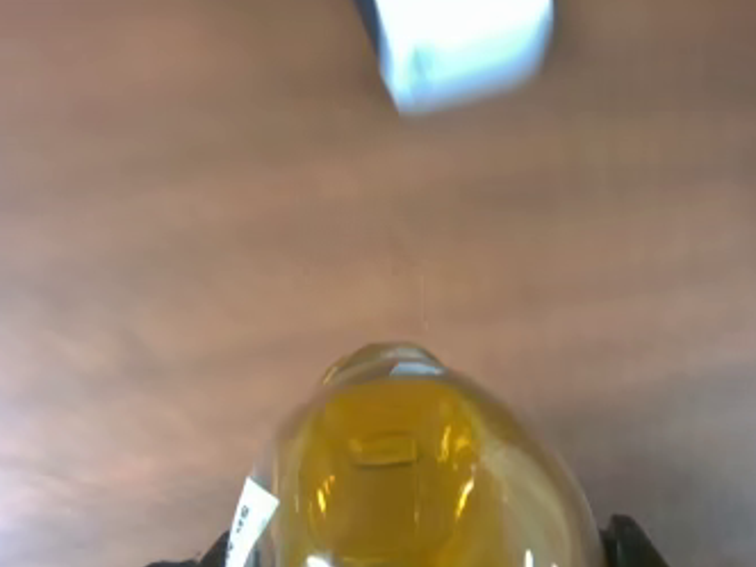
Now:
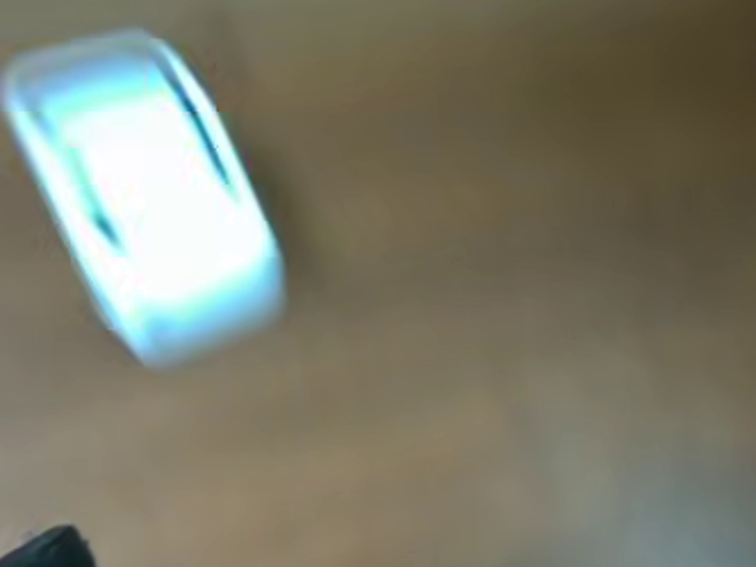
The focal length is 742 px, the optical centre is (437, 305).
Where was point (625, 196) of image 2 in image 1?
out of view
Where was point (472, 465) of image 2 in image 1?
[713, 263]
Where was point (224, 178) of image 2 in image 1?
out of view
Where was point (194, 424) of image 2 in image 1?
[448, 181]
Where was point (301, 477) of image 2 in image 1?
[547, 246]
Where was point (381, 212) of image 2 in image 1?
out of view
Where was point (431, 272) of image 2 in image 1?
[687, 65]
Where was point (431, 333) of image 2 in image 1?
[682, 128]
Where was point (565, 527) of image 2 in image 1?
out of view
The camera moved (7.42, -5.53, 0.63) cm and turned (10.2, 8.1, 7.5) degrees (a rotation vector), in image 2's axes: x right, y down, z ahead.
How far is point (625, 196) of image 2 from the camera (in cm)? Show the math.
Same point in image 1: out of view, so can't triangulate
Depth by eye: about 54.4 cm
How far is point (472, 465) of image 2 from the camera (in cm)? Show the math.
Same point in image 1: (713, 263)
Lens distortion: small
Corrected for the turn = (713, 263) rotated by (-10.2, -8.1, -7.5) degrees = (600, 367)
Parallax in x = 600 - 472 = 128 px
Pixels from centre = 600 - 437 = 163 px
Depth = (focal length * move right - pixels from centre * move ahead) / parallax = (742 * 7.42 - 163 * 0.63) / 128 = (5505.64 - 102.69) / 128 = 5402.95 / 128 = 42.2 cm
